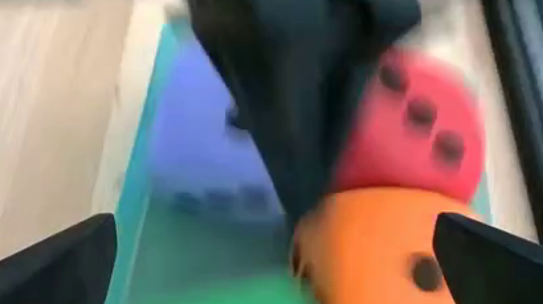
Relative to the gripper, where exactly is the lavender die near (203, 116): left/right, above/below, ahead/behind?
left 2.5 cm, up 0.5 cm and forward 10.0 cm
